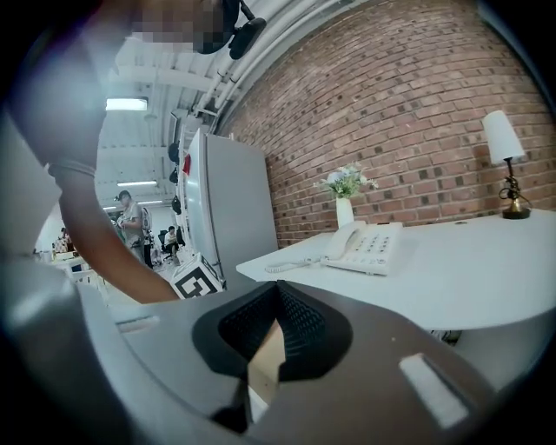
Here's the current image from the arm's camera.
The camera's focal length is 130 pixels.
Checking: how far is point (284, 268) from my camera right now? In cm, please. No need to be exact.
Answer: Around 34 centimeters
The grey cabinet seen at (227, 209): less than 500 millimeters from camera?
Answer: No
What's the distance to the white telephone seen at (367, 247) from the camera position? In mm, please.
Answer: Around 268 millimeters
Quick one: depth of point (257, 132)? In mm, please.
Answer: Around 1188 millimeters
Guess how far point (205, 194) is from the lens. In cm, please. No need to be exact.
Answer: Around 69 centimeters
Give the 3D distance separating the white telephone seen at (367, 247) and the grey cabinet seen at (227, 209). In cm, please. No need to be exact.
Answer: Around 74 centimeters
